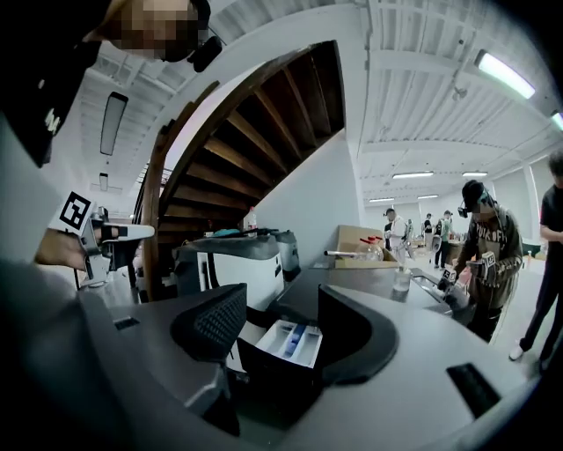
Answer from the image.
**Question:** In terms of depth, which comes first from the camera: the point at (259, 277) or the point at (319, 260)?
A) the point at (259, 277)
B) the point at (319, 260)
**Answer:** A)

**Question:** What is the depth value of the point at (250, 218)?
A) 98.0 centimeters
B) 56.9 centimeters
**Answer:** A)

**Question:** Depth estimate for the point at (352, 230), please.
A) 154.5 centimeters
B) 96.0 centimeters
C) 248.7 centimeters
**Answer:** A)

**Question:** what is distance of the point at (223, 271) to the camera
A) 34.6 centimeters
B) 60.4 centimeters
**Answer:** B)

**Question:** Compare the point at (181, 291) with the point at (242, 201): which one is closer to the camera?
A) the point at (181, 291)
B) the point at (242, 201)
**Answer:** A)

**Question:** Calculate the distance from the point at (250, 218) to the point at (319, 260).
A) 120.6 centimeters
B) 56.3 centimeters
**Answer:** A)

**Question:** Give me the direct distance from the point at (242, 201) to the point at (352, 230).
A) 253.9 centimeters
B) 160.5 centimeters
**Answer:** B)

